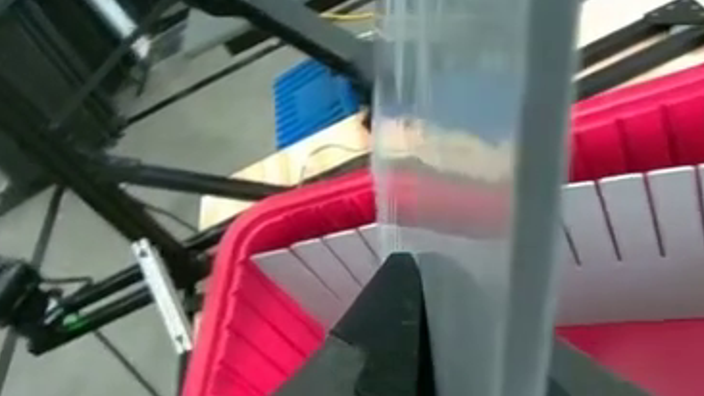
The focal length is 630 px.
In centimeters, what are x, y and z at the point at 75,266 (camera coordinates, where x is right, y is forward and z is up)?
(-101.9, 235.2, -25.1)

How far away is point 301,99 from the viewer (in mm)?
1460

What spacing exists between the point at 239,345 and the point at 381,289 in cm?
44.7

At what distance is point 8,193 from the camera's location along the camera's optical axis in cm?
285.6

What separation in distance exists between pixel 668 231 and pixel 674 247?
0.019m

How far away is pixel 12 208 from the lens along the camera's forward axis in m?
2.875

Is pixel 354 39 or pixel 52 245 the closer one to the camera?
pixel 354 39

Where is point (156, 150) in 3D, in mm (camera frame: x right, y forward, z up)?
(-817, 2648, 200)

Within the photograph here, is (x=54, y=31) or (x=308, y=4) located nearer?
(x=308, y=4)

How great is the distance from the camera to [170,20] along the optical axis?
3.367 meters

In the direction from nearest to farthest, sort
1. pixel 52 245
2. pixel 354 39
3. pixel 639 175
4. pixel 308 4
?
pixel 639 175 → pixel 354 39 → pixel 308 4 → pixel 52 245

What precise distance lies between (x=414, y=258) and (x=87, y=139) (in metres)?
2.906

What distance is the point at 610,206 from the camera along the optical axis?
1.489ft

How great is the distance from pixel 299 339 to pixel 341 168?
0.298 metres

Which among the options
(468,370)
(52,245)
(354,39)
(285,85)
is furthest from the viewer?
(52,245)

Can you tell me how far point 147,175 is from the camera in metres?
0.729

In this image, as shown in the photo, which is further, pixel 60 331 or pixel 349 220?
pixel 60 331

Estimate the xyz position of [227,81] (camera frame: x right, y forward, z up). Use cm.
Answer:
(-54.8, 277.9, 51.9)

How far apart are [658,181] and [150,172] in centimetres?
54.0

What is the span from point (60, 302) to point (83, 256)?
5.150ft

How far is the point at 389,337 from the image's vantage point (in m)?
0.075

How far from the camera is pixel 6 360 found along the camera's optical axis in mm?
2193

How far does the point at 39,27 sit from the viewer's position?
2.570 m
